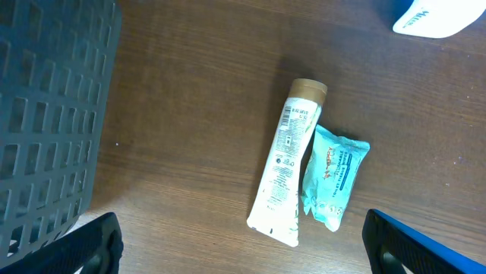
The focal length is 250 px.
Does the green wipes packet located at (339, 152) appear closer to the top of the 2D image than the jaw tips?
yes
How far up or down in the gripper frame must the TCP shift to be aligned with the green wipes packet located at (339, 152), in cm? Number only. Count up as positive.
-8.6
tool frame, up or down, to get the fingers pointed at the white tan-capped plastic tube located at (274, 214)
down
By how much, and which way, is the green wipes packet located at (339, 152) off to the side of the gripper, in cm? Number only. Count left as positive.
-12.5
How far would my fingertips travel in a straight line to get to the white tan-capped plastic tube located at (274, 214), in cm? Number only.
24.2
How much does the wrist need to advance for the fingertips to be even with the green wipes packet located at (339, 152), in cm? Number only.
20.8
